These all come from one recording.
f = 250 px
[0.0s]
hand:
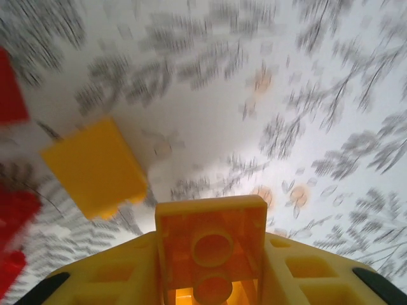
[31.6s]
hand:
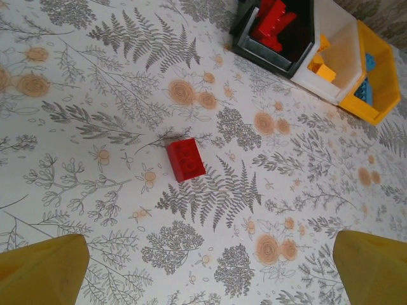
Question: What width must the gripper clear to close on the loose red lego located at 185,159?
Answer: About 0.037 m.

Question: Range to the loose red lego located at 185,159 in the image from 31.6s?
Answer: About 0.300 m.

